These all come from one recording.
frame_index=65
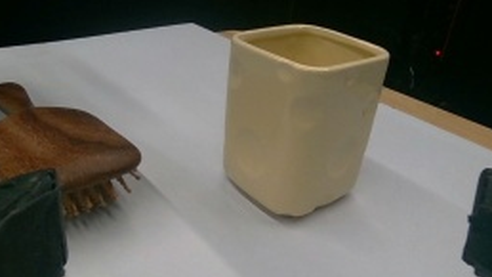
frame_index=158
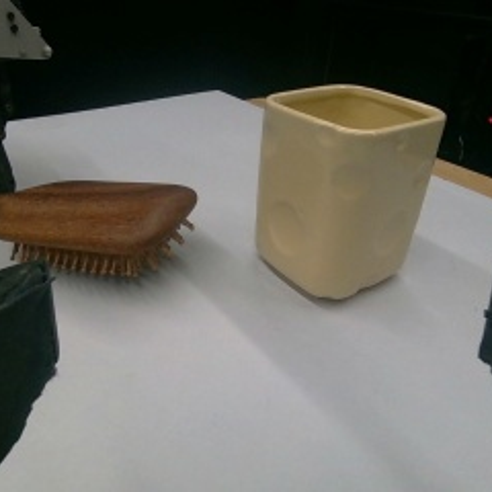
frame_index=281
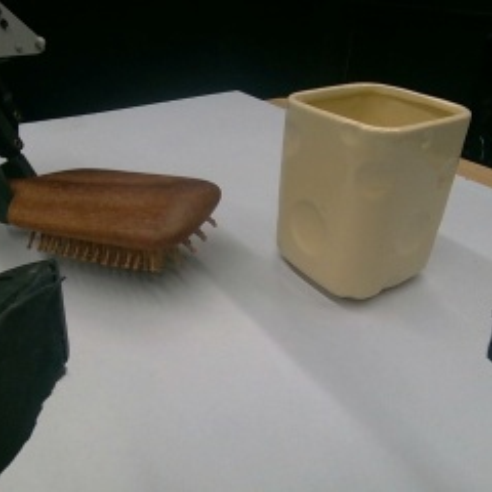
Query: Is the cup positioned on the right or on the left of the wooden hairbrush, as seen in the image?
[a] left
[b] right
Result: [b]
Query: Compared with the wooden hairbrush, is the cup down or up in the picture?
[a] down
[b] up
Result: [b]
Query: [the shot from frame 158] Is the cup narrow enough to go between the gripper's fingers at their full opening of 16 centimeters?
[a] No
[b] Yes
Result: [b]
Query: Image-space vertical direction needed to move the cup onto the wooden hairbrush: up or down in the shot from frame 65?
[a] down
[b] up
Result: [a]
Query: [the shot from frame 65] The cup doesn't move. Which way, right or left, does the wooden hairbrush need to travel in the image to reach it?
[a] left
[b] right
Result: [b]
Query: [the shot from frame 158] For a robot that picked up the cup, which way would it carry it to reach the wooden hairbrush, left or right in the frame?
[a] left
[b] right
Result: [a]
